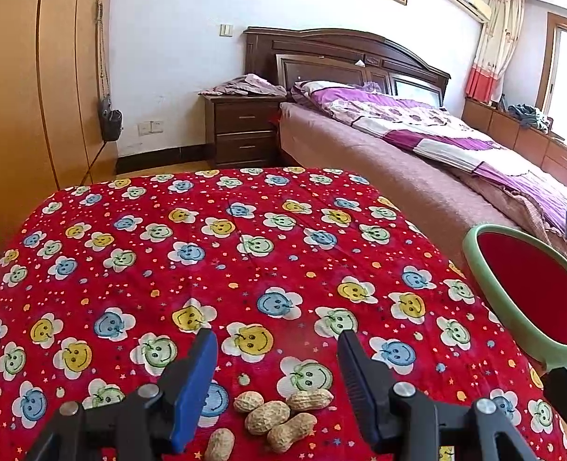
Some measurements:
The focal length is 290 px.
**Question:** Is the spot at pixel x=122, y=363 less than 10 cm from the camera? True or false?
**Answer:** false

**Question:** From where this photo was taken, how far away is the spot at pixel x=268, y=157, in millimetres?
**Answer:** approx. 1808 mm

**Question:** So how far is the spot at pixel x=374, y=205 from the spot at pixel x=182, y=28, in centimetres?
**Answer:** approx. 181.2 cm

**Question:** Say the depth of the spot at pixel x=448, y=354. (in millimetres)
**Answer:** approx. 194 mm

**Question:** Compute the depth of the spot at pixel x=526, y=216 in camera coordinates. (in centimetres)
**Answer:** approx. 62.4 cm

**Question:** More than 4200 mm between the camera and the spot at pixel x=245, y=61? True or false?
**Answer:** false

